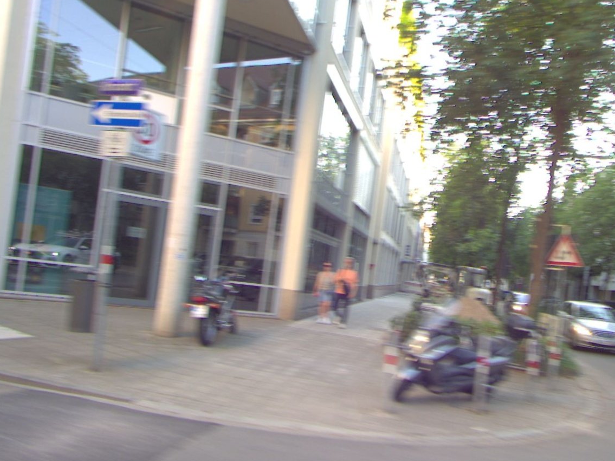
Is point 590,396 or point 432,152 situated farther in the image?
point 432,152

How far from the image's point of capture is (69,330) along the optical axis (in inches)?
335

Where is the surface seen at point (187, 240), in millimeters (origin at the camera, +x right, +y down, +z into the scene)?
(-1968, 171, 9301)

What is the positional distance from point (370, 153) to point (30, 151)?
14682 millimetres

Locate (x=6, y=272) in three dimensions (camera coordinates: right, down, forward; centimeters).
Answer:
(-599, 86, 1169)

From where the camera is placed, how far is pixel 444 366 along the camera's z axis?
682 centimetres

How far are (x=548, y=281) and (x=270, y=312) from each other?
23.3 feet

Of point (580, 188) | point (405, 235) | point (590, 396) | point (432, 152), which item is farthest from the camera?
point (405, 235)

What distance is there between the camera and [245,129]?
49.5 feet

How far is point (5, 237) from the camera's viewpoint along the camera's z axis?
11.6 metres

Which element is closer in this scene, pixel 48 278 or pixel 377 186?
pixel 48 278

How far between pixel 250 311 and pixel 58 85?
6791 mm

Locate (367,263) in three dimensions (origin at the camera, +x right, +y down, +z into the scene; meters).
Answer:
(2.94, 1.56, 25.80)

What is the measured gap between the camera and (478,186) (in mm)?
18979

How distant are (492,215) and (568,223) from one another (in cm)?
2240

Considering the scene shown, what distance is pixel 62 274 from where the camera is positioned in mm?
12809

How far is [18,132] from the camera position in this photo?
38.5 ft

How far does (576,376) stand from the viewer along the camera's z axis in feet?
34.9

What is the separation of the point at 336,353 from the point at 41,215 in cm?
688

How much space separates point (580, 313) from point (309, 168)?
11.3 meters

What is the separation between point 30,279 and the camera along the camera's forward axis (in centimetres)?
1182

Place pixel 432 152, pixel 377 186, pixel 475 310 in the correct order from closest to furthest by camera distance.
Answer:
pixel 432 152, pixel 475 310, pixel 377 186

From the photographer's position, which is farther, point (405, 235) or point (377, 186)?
point (405, 235)
